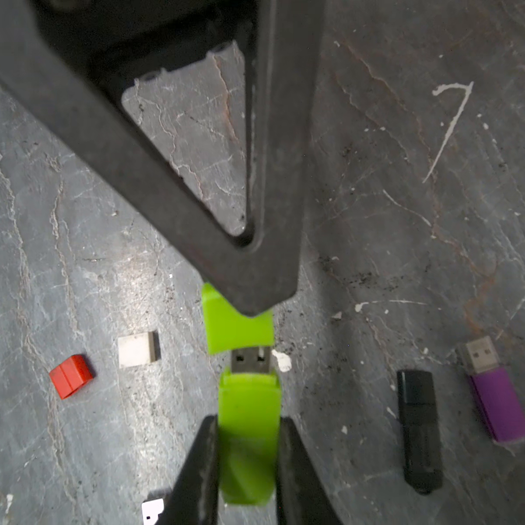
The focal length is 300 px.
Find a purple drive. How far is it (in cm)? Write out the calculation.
Location: (495, 394)
Edge pixels: (475, 399), (511, 384)
Size in the image = √((511 − 475)² + (399 − 384)²) = 39 px
True size ≈ 1.9 cm
Distance = focal length × true size ÷ size in the image = 300 × 1.9 ÷ 39 = 14.6 cm
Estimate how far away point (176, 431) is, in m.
0.161
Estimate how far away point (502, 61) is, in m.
0.184
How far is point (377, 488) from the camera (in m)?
0.152
